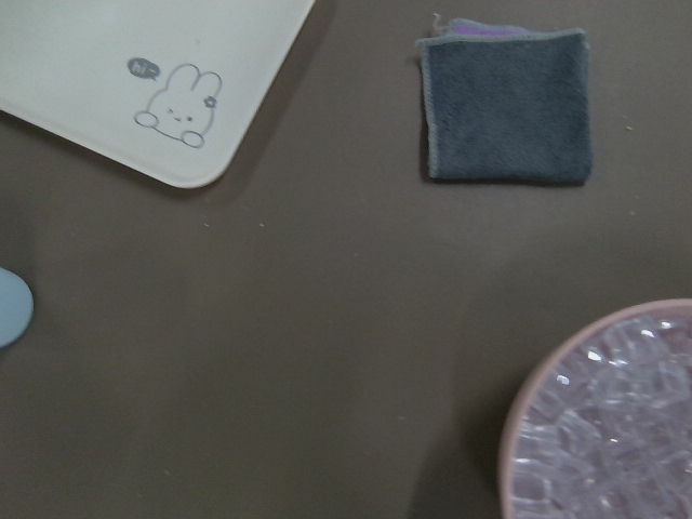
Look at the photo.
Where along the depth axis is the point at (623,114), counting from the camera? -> 39cm
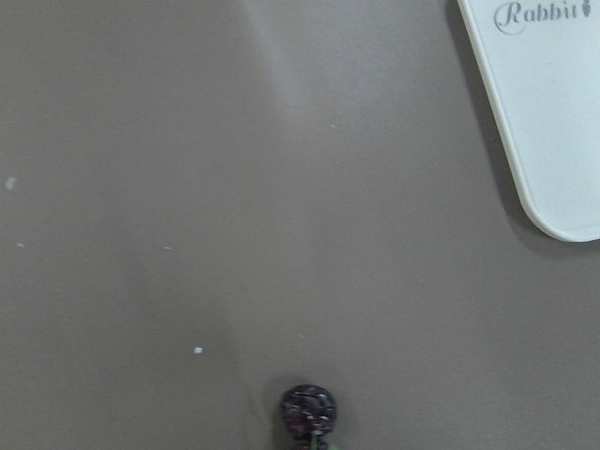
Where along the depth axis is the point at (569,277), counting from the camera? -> 28cm
